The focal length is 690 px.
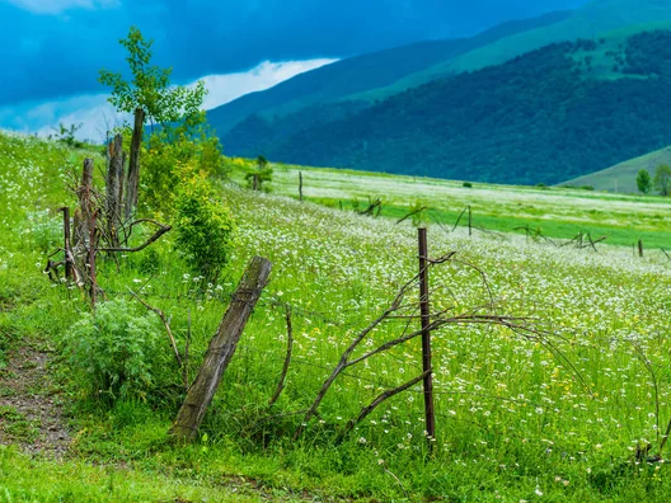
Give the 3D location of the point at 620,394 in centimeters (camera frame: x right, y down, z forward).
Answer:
(481, 241, 1179)

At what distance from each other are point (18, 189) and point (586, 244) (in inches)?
1524

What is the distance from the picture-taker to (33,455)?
8.35 meters

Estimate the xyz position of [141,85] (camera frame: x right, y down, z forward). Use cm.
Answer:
(-640, -548, 2267)

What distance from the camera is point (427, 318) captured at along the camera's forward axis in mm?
9834

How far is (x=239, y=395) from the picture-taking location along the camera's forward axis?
9.84 metres

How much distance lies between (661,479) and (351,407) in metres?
4.14

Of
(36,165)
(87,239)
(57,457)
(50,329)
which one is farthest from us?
(36,165)

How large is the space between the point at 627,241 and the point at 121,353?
56.6 meters

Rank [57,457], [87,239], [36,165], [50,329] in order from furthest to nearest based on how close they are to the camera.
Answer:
[36,165] > [87,239] > [50,329] > [57,457]

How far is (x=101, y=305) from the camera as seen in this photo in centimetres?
1007

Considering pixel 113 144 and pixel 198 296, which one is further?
pixel 113 144

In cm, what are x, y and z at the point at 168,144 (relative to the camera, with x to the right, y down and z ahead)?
(-578, -371, 2376)

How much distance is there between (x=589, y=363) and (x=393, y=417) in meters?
4.96

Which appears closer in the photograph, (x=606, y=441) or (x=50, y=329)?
(x=606, y=441)

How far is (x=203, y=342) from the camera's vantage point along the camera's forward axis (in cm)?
1106

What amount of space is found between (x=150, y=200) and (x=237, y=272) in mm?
8584

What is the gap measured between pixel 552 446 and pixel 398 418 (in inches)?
83.7

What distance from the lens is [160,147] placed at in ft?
77.8

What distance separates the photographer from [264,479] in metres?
8.43

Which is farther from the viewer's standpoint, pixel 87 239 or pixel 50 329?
pixel 87 239

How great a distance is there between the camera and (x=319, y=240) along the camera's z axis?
24.5m

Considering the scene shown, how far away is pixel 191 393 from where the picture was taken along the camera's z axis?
29.8ft
